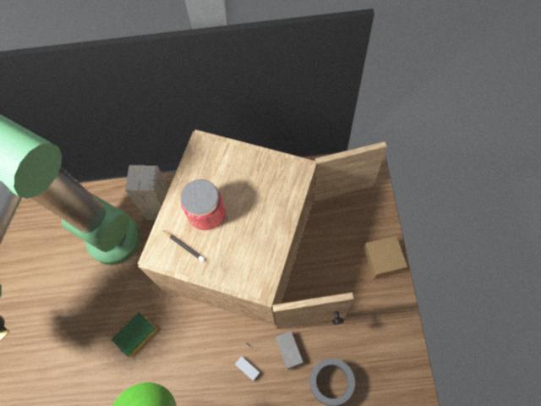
Estimate the camera's range to the pencil at 185,246.
A: 1.9 feet
B: 3.8 feet
B

From this vantage point, how far off is the jar at 203,205?
A: 7.1 feet
B: 3.6 feet
C: 27.3 feet
D: 13.9 feet
B

Find the depth of the box at 385,257.
A: 4.4 feet
B: 2.7 feet
C: 7.1 feet
A

What's the z-distance of the surface at 401,211 from the camera?
A: 3.6 feet
B: 6.9 feet
B

For the log: distance between the jar at 203,205 and the surface at 286,0?
A: 5.8 feet
B: 3.2 feet
C: 1.7 feet
A

From the camera's point of view, is the surface at 308,115 or the sponge at 133,334 farther away?
A: the sponge at 133,334
B: the surface at 308,115
B

Using depth, how far is the box at 385,257 from the pencil at 185,246?
A: 0.8 feet
B: 1.7 feet
C: 3.6 feet
D: 0.4 feet
B

